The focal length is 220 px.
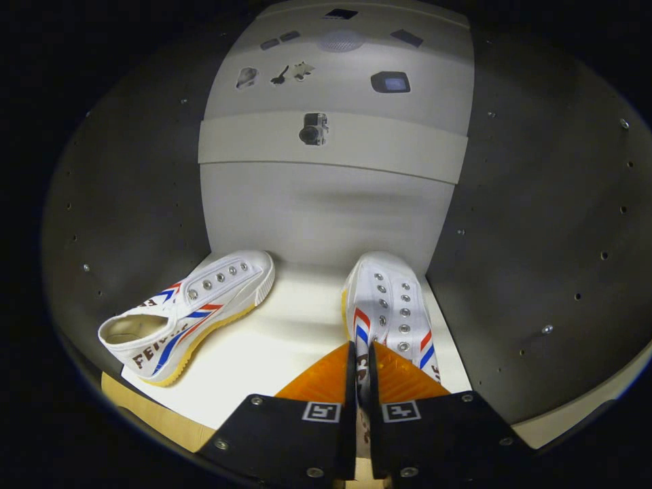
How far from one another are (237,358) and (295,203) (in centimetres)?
21.3

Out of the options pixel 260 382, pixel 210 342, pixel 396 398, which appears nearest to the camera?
pixel 396 398

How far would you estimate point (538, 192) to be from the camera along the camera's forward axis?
9.1cm

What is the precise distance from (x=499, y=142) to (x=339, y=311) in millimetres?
257

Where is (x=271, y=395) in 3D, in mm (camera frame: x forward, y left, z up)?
(136, 51, -137)

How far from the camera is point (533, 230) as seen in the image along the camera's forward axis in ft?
0.322

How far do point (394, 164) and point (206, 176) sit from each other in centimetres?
25.3

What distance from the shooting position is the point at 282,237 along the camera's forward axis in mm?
306

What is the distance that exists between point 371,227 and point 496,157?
0.178m

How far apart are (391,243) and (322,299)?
0.404 ft

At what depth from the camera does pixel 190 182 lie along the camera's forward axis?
0.840 ft

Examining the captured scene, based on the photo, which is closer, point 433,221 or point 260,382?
point 260,382

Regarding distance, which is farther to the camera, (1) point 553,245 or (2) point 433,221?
(2) point 433,221

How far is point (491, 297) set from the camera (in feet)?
0.464

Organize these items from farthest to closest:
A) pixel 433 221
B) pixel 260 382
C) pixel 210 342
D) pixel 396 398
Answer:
1. pixel 433 221
2. pixel 210 342
3. pixel 260 382
4. pixel 396 398

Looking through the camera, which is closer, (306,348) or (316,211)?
(306,348)

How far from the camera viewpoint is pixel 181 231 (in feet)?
0.845

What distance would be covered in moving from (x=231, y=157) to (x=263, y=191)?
7.2 cm

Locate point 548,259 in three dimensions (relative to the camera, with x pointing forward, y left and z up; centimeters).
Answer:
(8.4, -13.3, -0.8)

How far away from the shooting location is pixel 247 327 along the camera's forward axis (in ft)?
0.670

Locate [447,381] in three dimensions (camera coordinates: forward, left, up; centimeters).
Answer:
(14.3, -10.5, -14.4)

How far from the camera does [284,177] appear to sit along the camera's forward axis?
0.262 m

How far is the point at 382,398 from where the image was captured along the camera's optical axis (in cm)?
7.1
